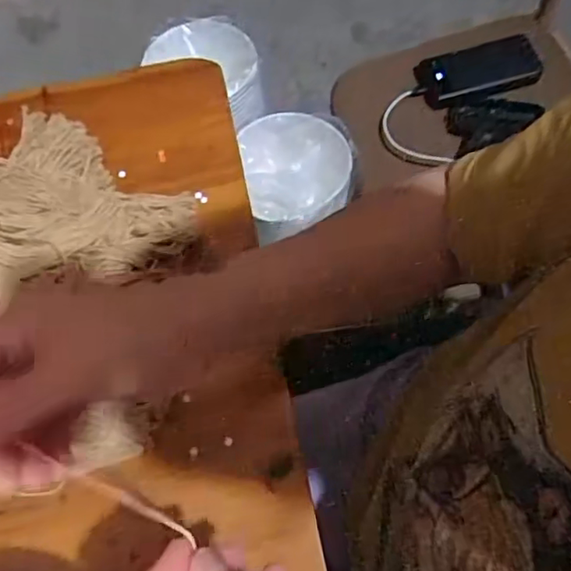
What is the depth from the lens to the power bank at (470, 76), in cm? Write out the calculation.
Opposite edges: (419, 87), (538, 56)
True size across the view ≈ 16.8 cm
Size in the image = √((538 − 419)² + (87 − 56)²) = 123 px
Focal length ≈ 590 px
Distance = focal length × true size ÷ size in the image = 590 × 16.8 ÷ 123 = 80.6 cm
